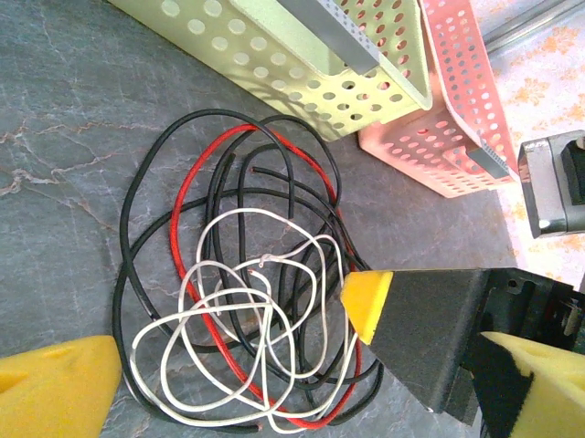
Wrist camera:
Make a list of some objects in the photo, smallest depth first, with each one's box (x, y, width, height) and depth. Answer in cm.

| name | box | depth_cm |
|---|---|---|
| black cable | [238, 144, 97, 185] | 18.0 |
| white cable | [130, 208, 227, 226] | 18.8 |
| light green plastic basket | [110, 0, 321, 141] | 19.4 |
| black cable | [112, 110, 271, 315] | 25.7 |
| pink plastic basket | [359, 0, 158, 197] | 30.9 |

